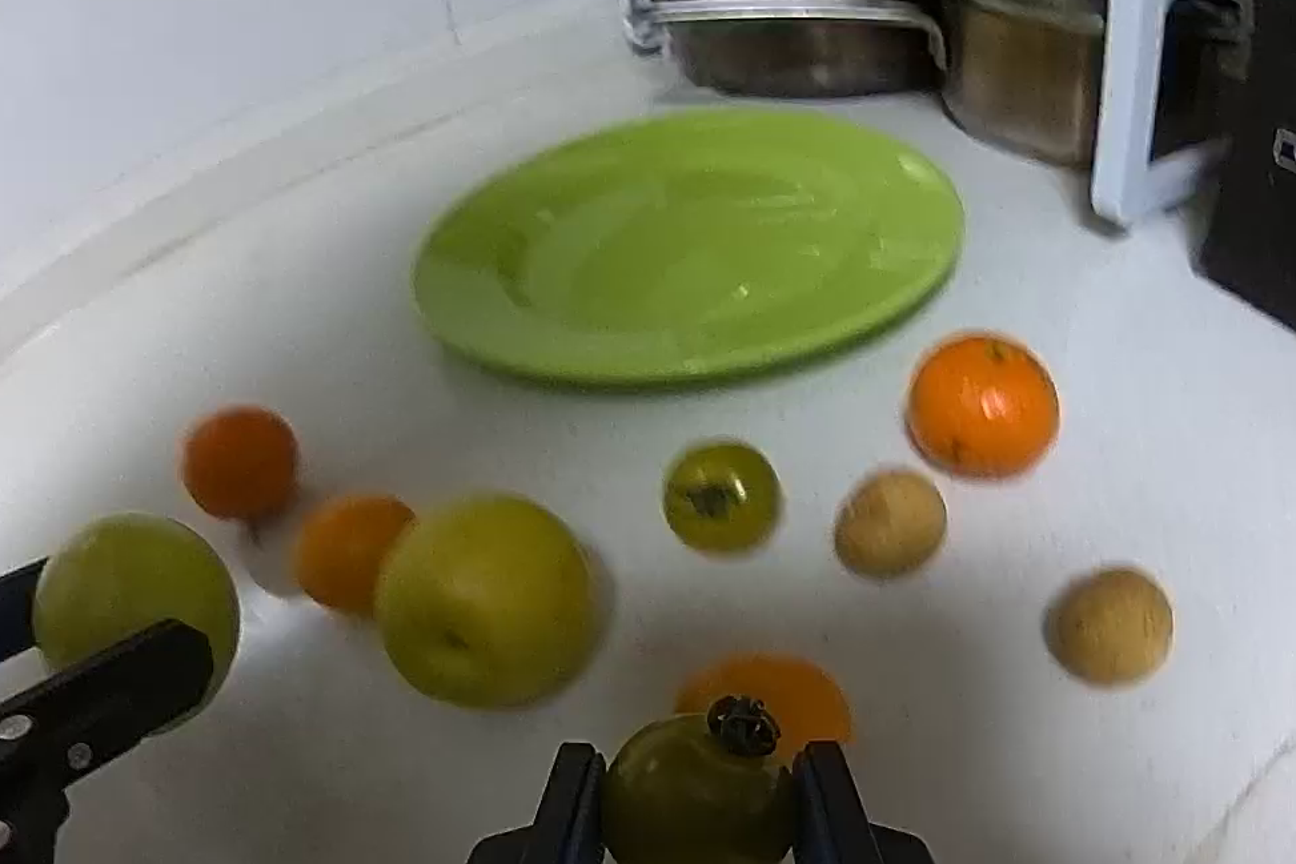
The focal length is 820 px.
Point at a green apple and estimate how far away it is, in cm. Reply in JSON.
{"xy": [482, 593], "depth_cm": 16.5}
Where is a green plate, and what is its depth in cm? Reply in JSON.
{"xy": [703, 244], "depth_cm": 31.7}
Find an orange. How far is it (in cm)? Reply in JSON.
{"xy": [986, 413], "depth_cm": 20.2}
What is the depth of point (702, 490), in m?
0.201
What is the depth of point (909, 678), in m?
0.185
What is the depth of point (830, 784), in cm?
10.5
